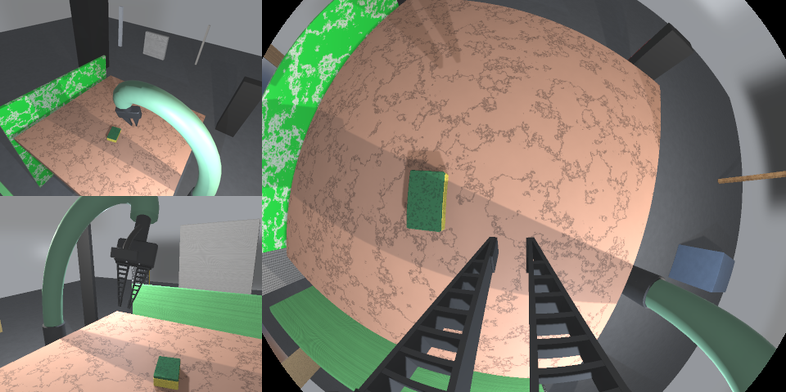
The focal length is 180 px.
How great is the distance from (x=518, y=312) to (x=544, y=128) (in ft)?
1.11

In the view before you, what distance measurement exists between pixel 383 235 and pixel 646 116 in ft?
2.06

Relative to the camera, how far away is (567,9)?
1.18 metres

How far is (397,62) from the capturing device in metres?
0.26

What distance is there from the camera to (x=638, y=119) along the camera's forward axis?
0.35 meters

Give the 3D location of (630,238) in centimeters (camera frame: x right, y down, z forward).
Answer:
(22.5, 9.0, 33.5)

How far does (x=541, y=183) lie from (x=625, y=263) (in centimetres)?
25.2

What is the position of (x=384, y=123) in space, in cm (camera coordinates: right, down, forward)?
(-26.1, -13.6, 25.9)

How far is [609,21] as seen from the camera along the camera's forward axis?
1.28m

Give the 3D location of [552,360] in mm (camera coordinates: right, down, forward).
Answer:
(64, 375, 296)

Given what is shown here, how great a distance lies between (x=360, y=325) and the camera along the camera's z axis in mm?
316

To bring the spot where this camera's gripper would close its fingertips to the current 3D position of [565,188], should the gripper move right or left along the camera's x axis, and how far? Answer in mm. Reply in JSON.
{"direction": "right", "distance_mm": 80}

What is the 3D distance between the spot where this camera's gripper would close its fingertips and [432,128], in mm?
262

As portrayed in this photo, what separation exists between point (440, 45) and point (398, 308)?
55.1 cm

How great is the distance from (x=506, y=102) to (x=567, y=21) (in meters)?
1.80

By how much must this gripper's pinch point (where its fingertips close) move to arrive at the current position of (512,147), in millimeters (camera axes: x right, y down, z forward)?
(-10, -115, 175)

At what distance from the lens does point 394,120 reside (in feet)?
0.86

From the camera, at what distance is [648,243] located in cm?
118.7

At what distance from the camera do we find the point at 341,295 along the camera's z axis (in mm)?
219

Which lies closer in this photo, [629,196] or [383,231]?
[383,231]

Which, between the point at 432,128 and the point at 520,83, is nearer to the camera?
the point at 432,128

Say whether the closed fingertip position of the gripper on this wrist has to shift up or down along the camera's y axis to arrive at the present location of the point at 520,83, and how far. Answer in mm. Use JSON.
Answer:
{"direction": "up", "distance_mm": 249}

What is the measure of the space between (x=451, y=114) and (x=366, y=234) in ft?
0.89

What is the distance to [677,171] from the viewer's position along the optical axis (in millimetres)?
1287
